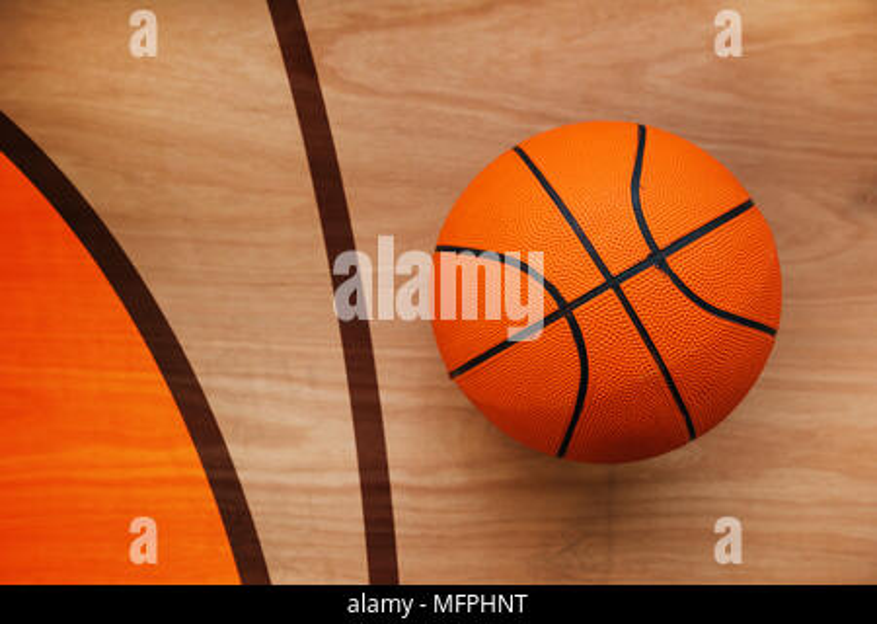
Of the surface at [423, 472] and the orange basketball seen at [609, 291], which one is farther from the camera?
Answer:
the surface at [423, 472]
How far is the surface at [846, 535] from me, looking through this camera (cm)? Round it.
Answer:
79 cm
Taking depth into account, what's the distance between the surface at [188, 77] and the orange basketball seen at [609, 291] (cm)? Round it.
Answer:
45 cm
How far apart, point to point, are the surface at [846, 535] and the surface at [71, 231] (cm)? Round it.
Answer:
75 cm
